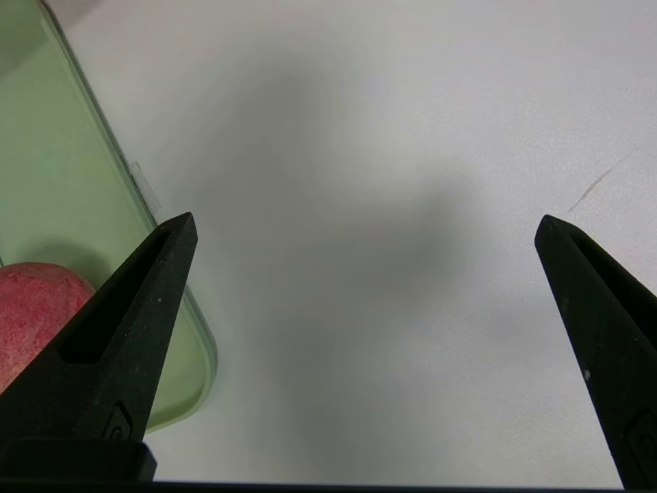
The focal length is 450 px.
How far does the camera sit from the spot at pixel (436, 389)? (Unit: centimeters) A rough figure will do.
Answer:
about 22 cm
Find how much deeper the spot at pixel (79, 28) is than the spot at pixel (588, 329) in this image. (Unit: centimeters) A rough figure will do.
Answer:
about 16 cm
Quick one: depth of the spot at pixel (69, 374)? (Unit: centimeters) A rough figure will do.
Answer:
about 7 cm
Find the depth of the spot at pixel (423, 68). (Unit: centimeters) A rough figure will do.
Answer:
about 20 cm
